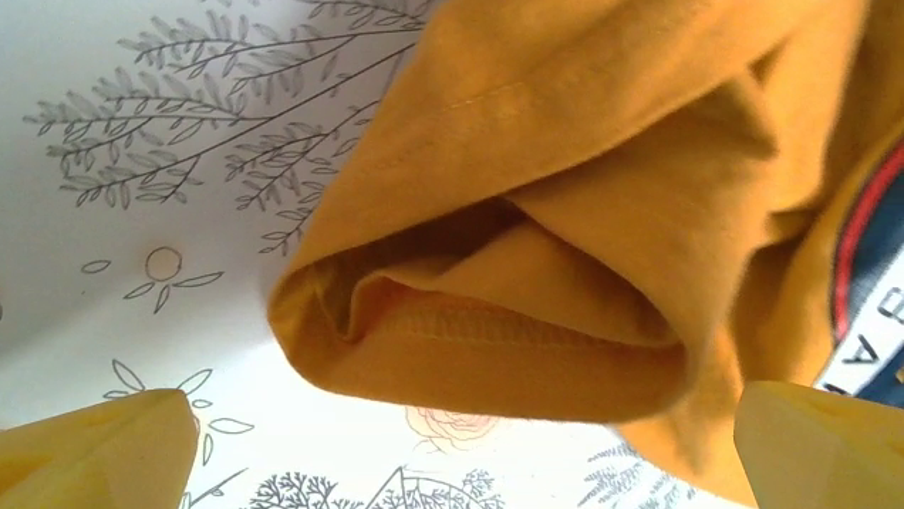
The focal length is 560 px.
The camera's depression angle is 71 degrees.
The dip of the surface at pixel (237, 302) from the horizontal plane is 0 degrees.
